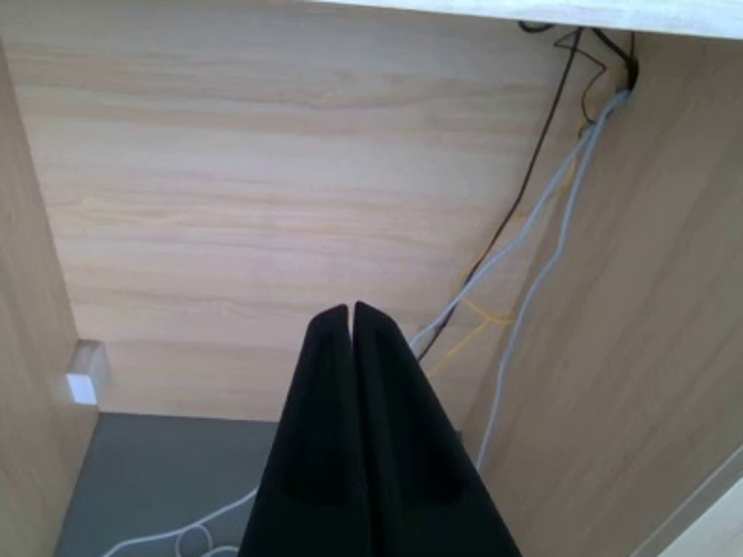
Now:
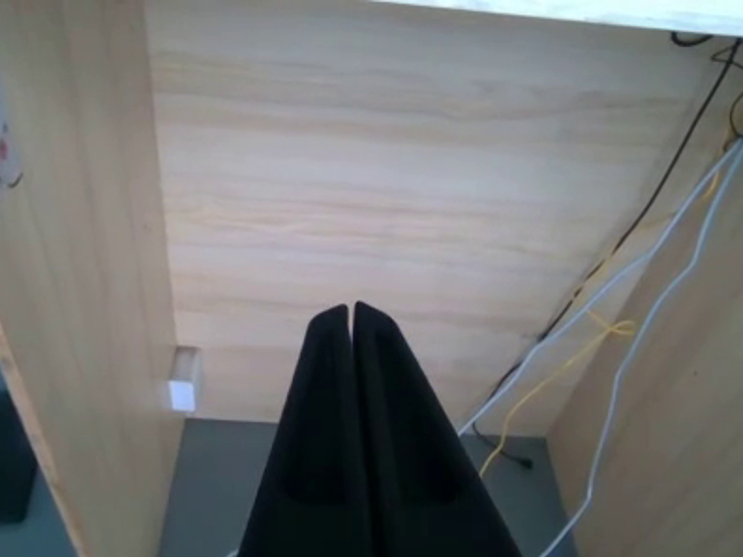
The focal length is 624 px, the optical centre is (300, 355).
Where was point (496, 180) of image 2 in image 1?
[366, 170]
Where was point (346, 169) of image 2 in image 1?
[215, 160]
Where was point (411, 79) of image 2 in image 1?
[265, 70]
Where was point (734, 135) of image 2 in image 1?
[587, 122]
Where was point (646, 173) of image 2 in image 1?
[515, 162]
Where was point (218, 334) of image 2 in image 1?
[118, 327]
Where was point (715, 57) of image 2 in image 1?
[559, 43]
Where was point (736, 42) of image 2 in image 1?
[578, 29]
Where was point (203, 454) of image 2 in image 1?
[108, 448]
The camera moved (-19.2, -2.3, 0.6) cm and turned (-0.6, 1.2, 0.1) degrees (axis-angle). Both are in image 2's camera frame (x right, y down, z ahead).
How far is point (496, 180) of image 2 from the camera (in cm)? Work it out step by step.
In image 1: (366, 170)
Lens distortion: small
With the camera's turn undone = (366, 170) rotated by (0.6, -1.2, -0.1) degrees = (353, 163)
Disparity in x = 353 - 496 = -143 px
Pixels from centre = 353 - 300 = 53 px
Depth = (focal length * move right - pixels from centre * move ahead) / disparity = (624 * (-19.2) - 53 * 0.6) / (-143) = (-11980.8 - 31.8) / (-143) = -12012.6 / (-143) = 84.0 cm
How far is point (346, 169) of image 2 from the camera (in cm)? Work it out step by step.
In image 1: (215, 160)
Lens distortion: small
With the camera's turn undone = (215, 160) rotated by (0.6, -1.2, -0.1) degrees = (201, 152)
Disparity in x = 201 - 346 = -145 px
Pixels from centre = 201 - 300 = -99 px
Depth = (focal length * move right - pixels from centre * move ahead) / disparity = (624 * (-19.2) - (-99) * 0.6) / (-145) = (-11980.8 - (-59.4)) / (-145) = -11921.4 / (-145) = 82.2 cm
